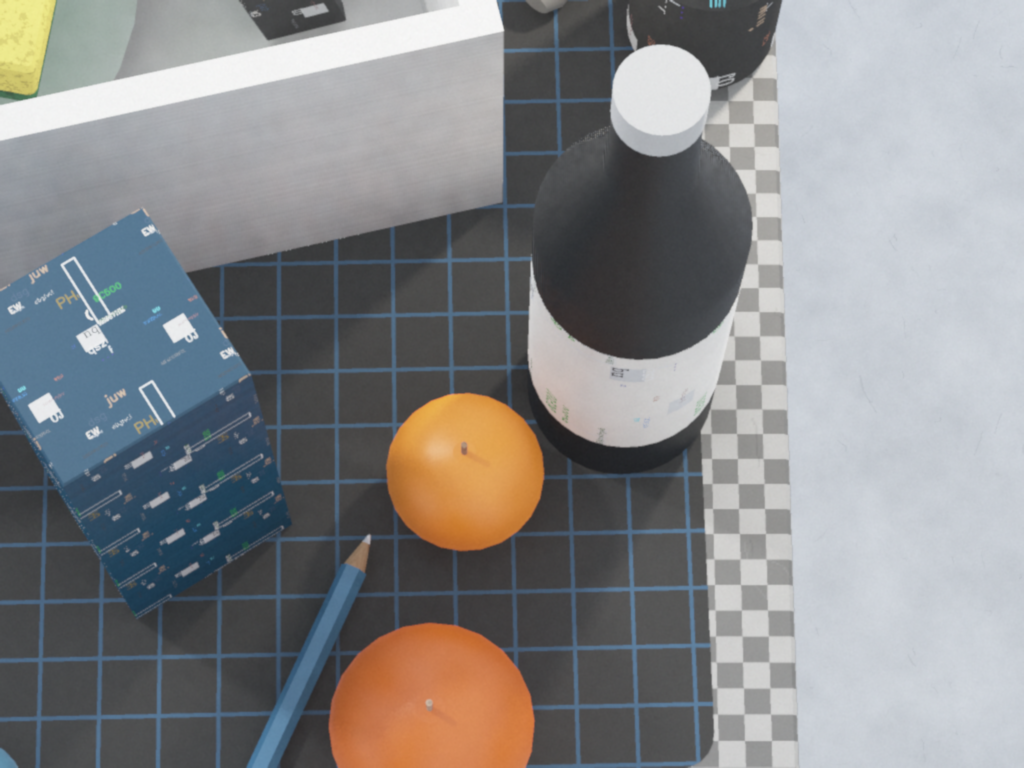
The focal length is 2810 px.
Question: Depth-wise, which is further back, the surface at 371,229 or the surface at 955,148?
Answer: the surface at 955,148

Question: Give the depth of the bottle at 636,273 relative to the camera.
Answer: Somewhere near 36.9 inches.

Question: From the camera's viewpoint, is the surface at 977,659 closer in than the box at 139,412? (yes/no)
Answer: no

Question: If I'm looking through this camera, how far away is the surface at 184,481?
Answer: It's about 39.2 inches away.

Question: does the surface at 122,193 exceed 72 inches in distance from the camera
(yes/no)
Answer: no

Question: What's the distance between the bottle at 636,273 and the box at 139,412?
Answer: roughly 6.8 inches

Question: Work out how far the surface at 775,5 is from the camera's viewpoint.
Answer: About 44.5 inches.

